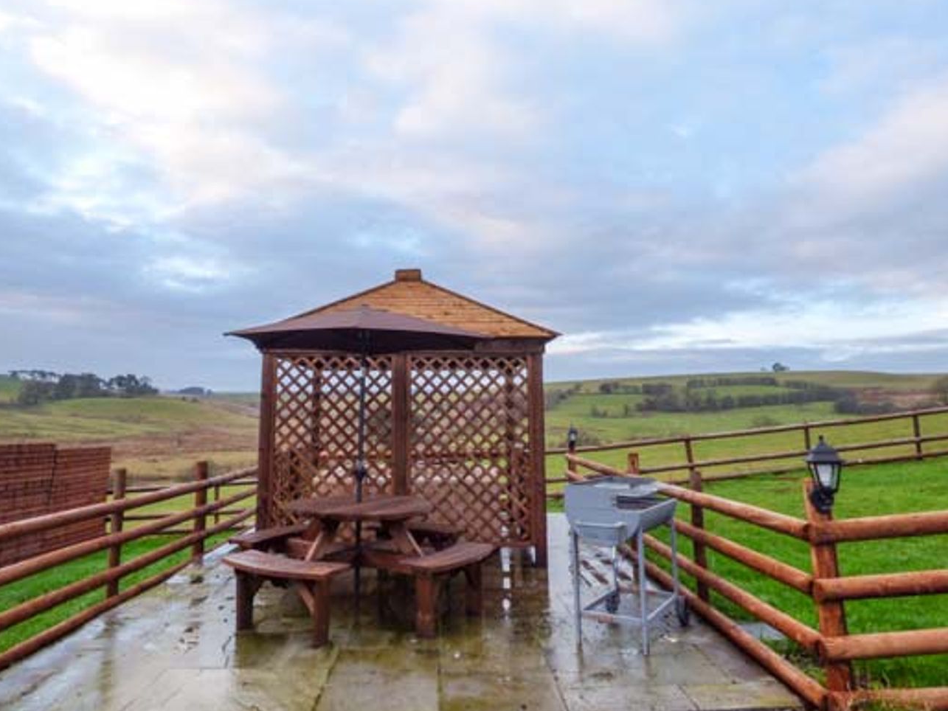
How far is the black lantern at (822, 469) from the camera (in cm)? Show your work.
Opposite edges: (828, 442), (816, 509)
Physical size ≈ 30.7 cm
Apparent size = √((828 - 816)² + (509 - 442)²) = 68 px
Focal length ≈ 560 px
Distance from the camera = focal length × physical size / apparent size = 560 × 30.7 / 68 = 252.8 cm
